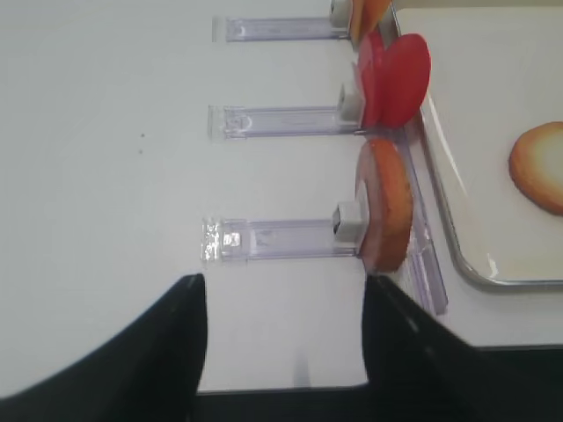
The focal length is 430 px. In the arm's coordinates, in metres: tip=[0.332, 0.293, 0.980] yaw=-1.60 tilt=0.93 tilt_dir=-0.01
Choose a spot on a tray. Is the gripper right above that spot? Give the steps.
Tray: pixel (497, 61)
Where the gripper would land: (290, 392)
Gap right in the picture ~ 0.228 m
Gap up in the picture ~ 0.320 m
Picture right, in the arm's axes = (cos(yaw), sin(yaw)) = (cos(-1.60), sin(-1.60)) = (-0.029, -1.000)
Picture up, in the arm's axes = (-sin(yaw), cos(yaw)) = (1.000, -0.029)
Move = gap right * picture right + gap up * picture up = 0.228 * (-0.029, -1.000) + 0.320 * (1.000, -0.029) = (0.313, -0.237) m
Target = tip + move = (0.332, 0.293) + (0.313, -0.237) = (0.645, 0.056) m
Distance to move = sqrt(0.313**2 + (-0.237)**2) = 0.393 m
Lined up (within 0.02 m)? 0.393 >= 0.02, so no
